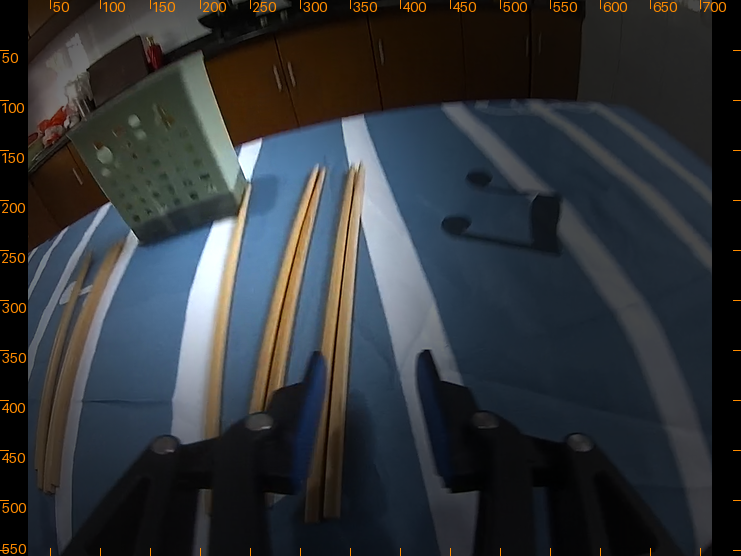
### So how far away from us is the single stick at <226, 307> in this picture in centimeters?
19 centimetres

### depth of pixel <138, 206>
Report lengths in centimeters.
24 centimetres

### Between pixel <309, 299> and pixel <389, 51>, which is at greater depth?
pixel <389, 51>

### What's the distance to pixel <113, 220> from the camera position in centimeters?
33 centimetres

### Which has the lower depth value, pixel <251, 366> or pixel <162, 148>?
pixel <251, 366>

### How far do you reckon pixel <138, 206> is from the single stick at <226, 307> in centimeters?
16 centimetres

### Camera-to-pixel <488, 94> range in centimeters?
132 centimetres

